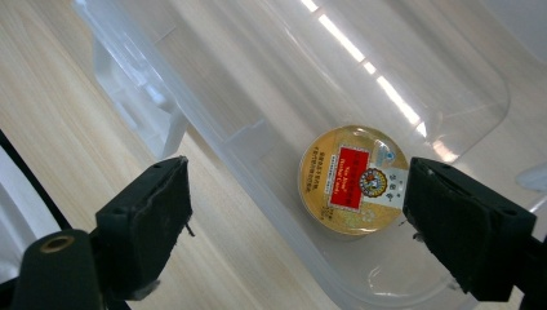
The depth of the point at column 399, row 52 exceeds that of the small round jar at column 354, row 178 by 0.033 meters.
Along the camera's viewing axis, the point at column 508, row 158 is 0.199 meters out.
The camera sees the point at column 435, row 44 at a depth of 0.208 meters.
